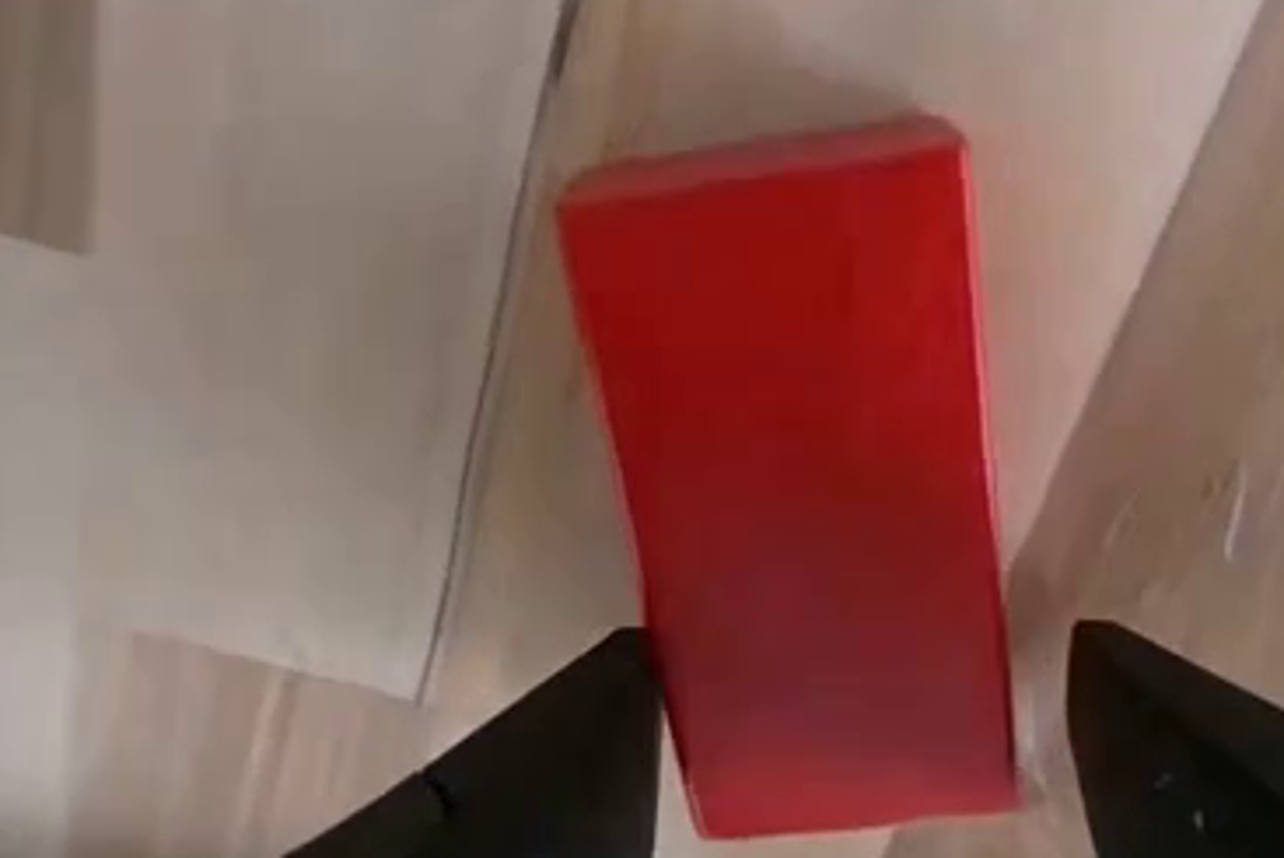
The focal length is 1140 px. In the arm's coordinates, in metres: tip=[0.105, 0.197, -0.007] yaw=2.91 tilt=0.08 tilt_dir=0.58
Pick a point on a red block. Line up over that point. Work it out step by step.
Red block: at (792, 474)
Going straight down, the gripper lands at: (880, 670)
Offset right in the image ~ -0.008 m
Offset up in the image ~ 0.023 m
Image right, in the arm's axes = (cos(yaw), sin(yaw)) = (cos(2.91), sin(2.91)) = (-0.973, 0.230)
Image up, in the arm's axes = (-sin(yaw), cos(yaw)) = (-0.230, -0.973)
Move = offset right * image right + offset up * image up = -0.008 * (-0.973, 0.230) + 0.023 * (-0.230, -0.973) = (0.002, -0.024) m
Target = tip + move = (0.105, 0.197) + (0.002, -0.024) = (0.107, 0.173) m
Length of the move = sqrt(0.002**2 + (-0.024)**2) = 0.024 m
Lined up before moving (within 0.02 m)? 0.024 >= 0.02, so no
